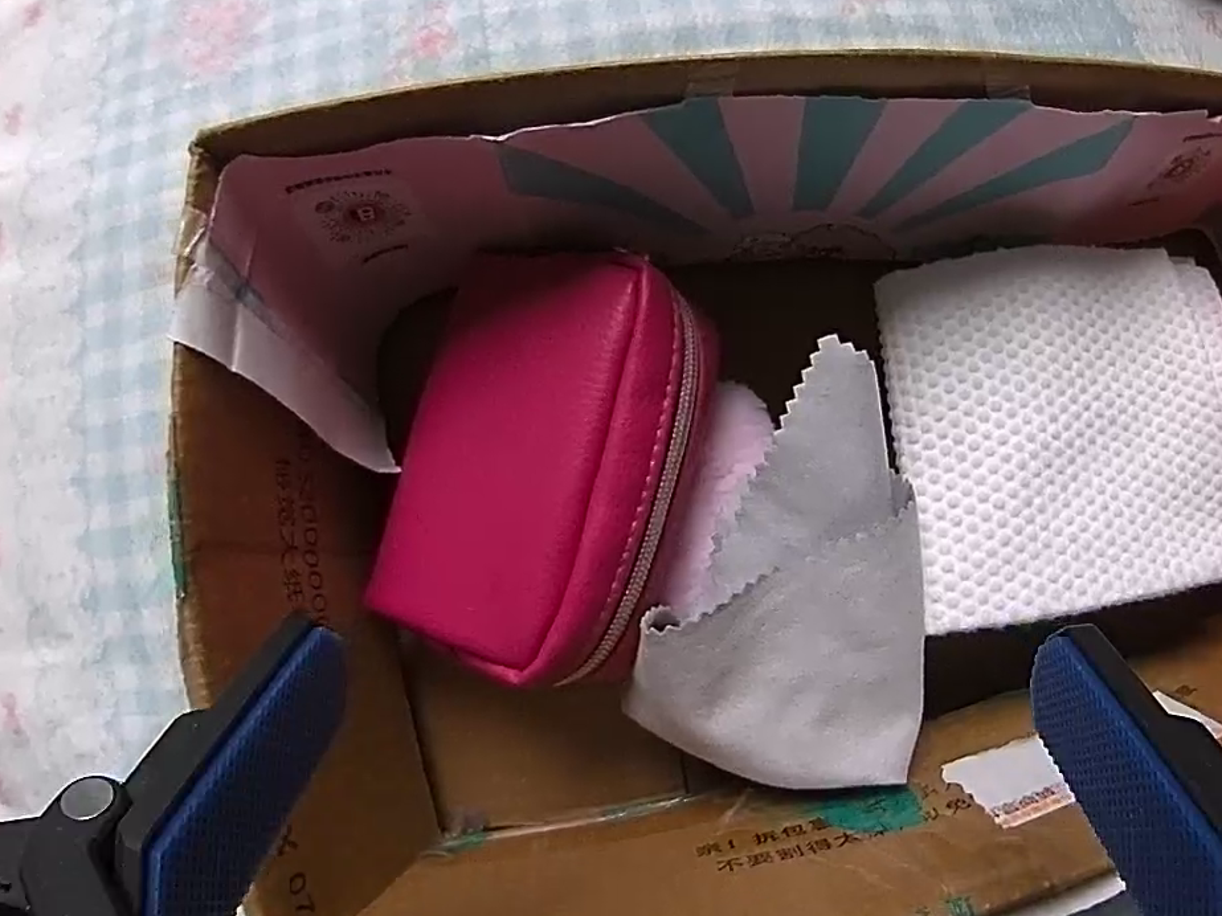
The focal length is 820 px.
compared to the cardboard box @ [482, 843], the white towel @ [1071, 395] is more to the right in this shot.
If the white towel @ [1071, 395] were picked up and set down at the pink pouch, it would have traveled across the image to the left.
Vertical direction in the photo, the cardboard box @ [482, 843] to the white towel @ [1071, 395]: up.
